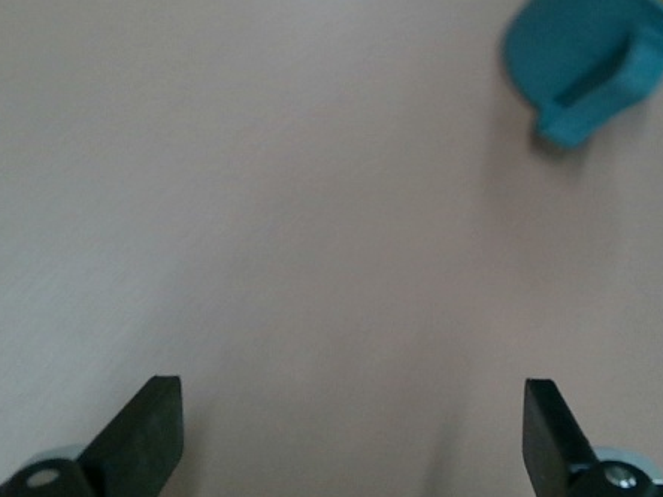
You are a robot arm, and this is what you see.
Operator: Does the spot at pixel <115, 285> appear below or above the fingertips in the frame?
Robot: Above
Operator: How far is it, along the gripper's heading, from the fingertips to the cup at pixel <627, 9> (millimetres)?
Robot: Around 89 mm
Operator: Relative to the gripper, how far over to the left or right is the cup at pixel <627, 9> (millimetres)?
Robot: Right: 109 mm
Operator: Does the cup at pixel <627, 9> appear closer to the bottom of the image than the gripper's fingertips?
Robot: No
